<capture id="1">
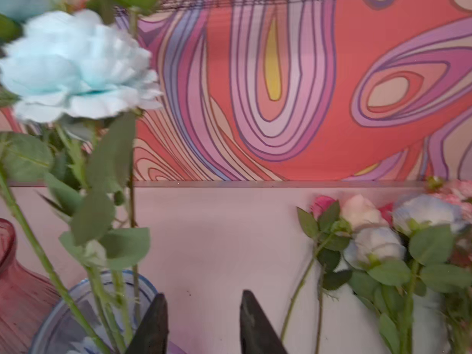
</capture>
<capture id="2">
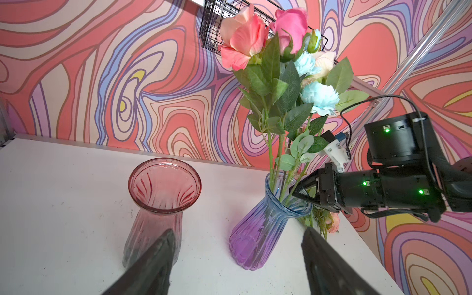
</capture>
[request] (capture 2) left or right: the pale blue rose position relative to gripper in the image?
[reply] right
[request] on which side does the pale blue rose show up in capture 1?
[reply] left
